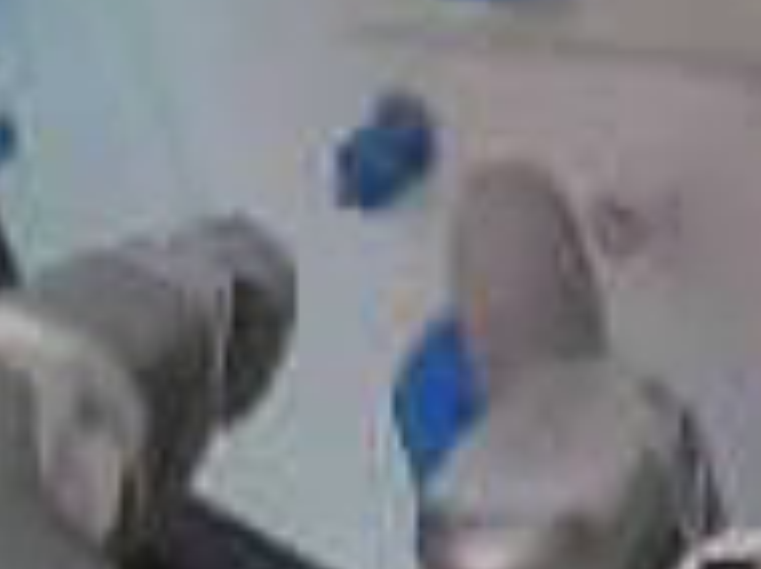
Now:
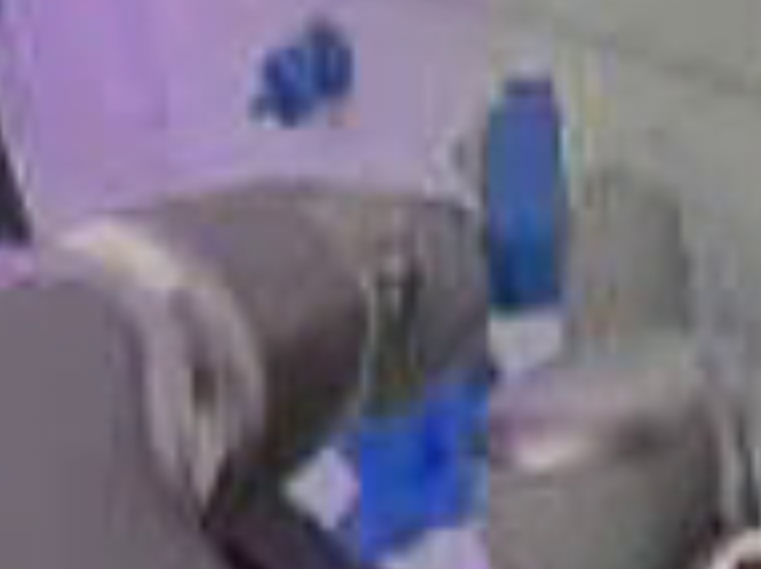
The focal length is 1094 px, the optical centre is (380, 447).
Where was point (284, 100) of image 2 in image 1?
[363, 185]
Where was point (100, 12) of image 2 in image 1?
[135, 128]
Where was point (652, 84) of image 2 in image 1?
out of view
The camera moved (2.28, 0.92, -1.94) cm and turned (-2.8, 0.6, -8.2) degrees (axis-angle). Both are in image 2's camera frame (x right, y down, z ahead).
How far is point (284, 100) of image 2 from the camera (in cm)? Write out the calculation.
In image 1: (363, 185)
Lens distortion: too large to triangulate
Estimated depth: about 22.3 cm
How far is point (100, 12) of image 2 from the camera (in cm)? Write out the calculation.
In image 1: (135, 128)
Lens distortion: too large to triangulate
Estimated depth: about 28.5 cm
